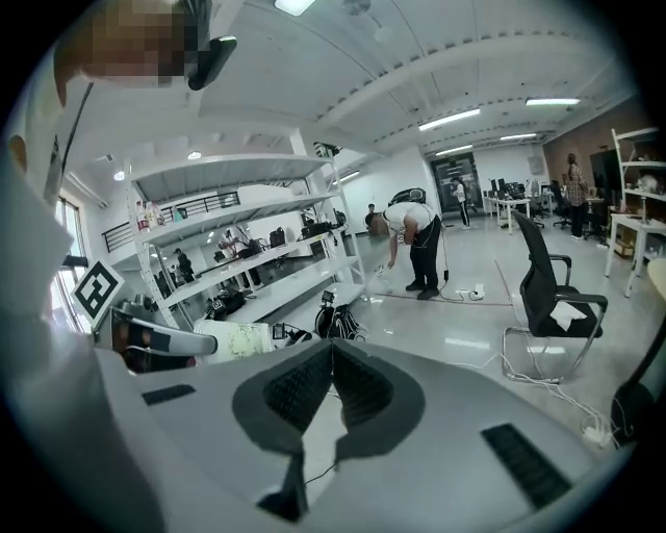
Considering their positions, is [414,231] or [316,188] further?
[316,188]

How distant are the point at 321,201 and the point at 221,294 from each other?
161.1 centimetres

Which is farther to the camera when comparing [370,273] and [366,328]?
[370,273]

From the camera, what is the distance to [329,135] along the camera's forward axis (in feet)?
8.221

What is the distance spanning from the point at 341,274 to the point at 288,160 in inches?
70.50

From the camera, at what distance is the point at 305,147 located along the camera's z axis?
2.022 metres

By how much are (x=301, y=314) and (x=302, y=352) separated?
197.6 cm

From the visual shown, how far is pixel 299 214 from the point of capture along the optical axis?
13.851 ft

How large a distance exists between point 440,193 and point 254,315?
6.331 metres

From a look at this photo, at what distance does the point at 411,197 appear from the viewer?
1.619 m

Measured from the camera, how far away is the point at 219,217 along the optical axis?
97.9 cm

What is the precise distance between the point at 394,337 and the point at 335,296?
985 mm

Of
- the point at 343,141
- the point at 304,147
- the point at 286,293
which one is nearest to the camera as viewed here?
the point at 286,293

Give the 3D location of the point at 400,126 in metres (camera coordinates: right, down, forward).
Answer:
(1.627, -3.308, 2.890)

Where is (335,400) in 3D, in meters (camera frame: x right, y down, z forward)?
(0.021, 0.979, 0.912)

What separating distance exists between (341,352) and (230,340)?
0.168 meters

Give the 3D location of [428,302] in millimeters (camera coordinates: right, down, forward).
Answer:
(1118, 455, 1642)

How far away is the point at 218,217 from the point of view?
949mm

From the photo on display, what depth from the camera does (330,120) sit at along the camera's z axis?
2091 mm

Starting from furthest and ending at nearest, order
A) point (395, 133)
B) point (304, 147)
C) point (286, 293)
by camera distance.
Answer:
point (395, 133) > point (304, 147) > point (286, 293)

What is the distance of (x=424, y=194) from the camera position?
158.3cm

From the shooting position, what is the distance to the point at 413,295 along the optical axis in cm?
189.2

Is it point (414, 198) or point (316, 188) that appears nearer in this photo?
point (414, 198)
